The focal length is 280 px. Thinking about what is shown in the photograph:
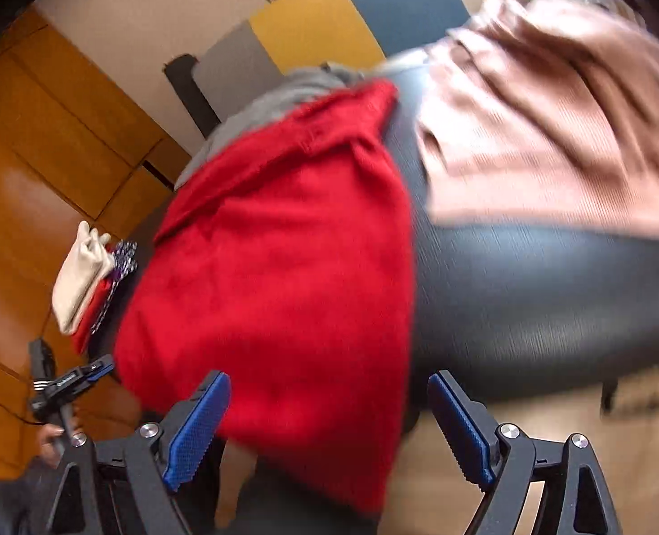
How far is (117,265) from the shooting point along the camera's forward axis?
0.524 metres

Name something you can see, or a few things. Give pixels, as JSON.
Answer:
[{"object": "pink knit", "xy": [554, 129]}]

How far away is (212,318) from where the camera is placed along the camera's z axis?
229 millimetres

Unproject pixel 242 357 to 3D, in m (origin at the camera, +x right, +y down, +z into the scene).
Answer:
(-0.065, 0.066, 0.190)

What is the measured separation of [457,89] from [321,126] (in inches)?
6.58

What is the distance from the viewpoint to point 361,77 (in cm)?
78.2

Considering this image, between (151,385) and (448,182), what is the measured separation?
36.1cm

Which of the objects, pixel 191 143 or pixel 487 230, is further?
pixel 191 143

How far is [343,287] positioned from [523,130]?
0.635ft

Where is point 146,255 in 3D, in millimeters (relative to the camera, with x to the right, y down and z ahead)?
(-406, -37, 525)

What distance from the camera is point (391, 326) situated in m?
0.147

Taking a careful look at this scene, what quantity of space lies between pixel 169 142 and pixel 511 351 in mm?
1834

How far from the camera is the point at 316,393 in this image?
0.500ft

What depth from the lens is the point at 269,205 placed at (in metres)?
0.274

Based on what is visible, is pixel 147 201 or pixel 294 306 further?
pixel 147 201

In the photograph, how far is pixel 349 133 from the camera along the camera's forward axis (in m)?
0.266

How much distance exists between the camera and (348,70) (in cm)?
77.9

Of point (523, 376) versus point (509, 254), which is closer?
point (523, 376)
